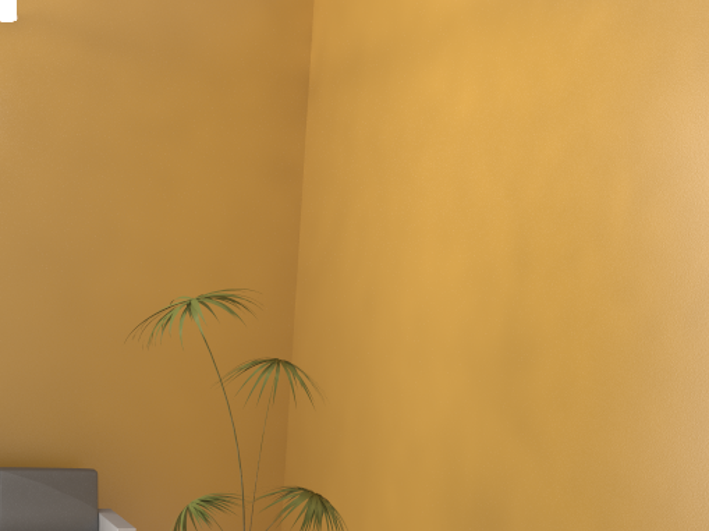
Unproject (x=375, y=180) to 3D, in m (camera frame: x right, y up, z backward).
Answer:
(0.13, 0.55, -7.92)

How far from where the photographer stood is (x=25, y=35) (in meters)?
8.39

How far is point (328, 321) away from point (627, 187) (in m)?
3.49

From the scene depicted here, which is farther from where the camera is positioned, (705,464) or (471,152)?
(471,152)

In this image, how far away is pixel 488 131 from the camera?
6.58 metres

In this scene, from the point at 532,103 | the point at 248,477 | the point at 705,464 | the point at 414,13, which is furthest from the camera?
the point at 248,477

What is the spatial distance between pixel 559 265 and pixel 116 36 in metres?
4.16

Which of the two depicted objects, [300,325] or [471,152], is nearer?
[471,152]

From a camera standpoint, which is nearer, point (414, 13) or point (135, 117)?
point (414, 13)

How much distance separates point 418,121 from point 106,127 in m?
2.44

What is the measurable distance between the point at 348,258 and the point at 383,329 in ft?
2.54

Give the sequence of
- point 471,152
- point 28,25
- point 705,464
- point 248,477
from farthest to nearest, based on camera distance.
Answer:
point 248,477 → point 28,25 → point 471,152 → point 705,464

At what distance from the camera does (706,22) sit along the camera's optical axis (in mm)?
4945

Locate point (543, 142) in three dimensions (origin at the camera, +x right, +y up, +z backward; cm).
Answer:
(93, 60, -605)

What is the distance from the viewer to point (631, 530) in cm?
521

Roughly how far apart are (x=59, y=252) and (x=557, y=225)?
3946 mm

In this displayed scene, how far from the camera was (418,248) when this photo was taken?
727cm

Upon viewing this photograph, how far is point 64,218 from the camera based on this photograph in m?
8.47

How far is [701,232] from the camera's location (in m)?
4.91

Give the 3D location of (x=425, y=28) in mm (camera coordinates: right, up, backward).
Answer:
(429, 1428, -7386)

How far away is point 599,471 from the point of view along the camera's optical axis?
17.9ft

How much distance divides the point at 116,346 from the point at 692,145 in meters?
4.83

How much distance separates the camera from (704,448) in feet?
15.8
